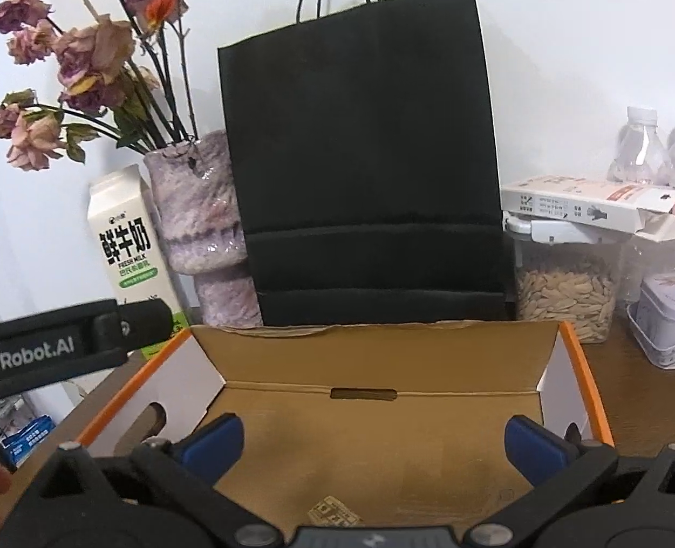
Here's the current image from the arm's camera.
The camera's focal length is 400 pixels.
Range to the cardboard box at (375, 360) (millimetres)? Roughly is fine. Digits only. 313
For this image, is the black bag at (369, 149) less than 100 millimeters away from the camera? Yes or no? no
distance from camera to the surface at (613, 121) (millimetres)? Roughly is fine. Digits only. 321
In this photo, does the surface at (108, 147) lie less than 770 millimeters from the point the shot was taken from? Yes or no? yes
Along the viewing direction, how far away is the surface at (482, 195) (millimetres)? Roughly is fine. Digits only. 298
What is the distance between the camera and the surface at (668, 230) (millimetres)? Roughly is fine. Digits only. 222
Find the depth of the surface at (456, 309). In millimetres, please. Roughly is fine. Digits only. 349
At what distance from the camera does the surface at (150, 403) appear (millimetres)? Roughly is fine. Digits only. 292
